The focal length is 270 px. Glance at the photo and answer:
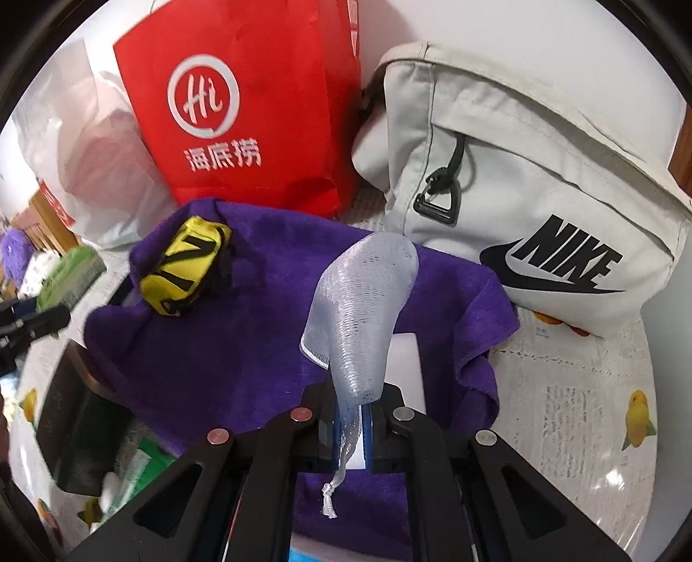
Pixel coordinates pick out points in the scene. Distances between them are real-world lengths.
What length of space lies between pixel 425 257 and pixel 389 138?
0.319ft

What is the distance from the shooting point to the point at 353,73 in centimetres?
19.1

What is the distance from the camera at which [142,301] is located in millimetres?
206

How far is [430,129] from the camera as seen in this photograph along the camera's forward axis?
0.154m

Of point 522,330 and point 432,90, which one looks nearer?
point 432,90

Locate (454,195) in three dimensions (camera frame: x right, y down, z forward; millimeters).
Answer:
(70, -67, 164)

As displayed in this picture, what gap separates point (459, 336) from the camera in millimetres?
169

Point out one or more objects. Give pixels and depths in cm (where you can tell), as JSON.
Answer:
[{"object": "clear mesh pouch", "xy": [363, 303]}, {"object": "green packet", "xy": [139, 467]}, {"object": "grey Nike bag", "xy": [541, 195], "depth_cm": 13.1}, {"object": "yellow-and-black pouch", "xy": [186, 264], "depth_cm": 21.7}, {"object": "white sponge", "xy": [407, 368], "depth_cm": 14.6}]

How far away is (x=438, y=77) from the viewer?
0.121m

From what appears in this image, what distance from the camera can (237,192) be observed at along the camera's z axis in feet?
0.804

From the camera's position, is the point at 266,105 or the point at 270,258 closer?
the point at 266,105

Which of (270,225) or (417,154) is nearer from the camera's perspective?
(417,154)

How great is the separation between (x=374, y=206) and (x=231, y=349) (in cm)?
21.2

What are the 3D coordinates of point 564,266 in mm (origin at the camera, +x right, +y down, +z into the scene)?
(156, -20, 148)

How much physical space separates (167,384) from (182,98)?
0.253 metres

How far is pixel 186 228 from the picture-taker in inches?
9.53

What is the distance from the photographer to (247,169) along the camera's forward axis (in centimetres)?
22.0

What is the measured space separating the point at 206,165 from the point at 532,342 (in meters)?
0.352
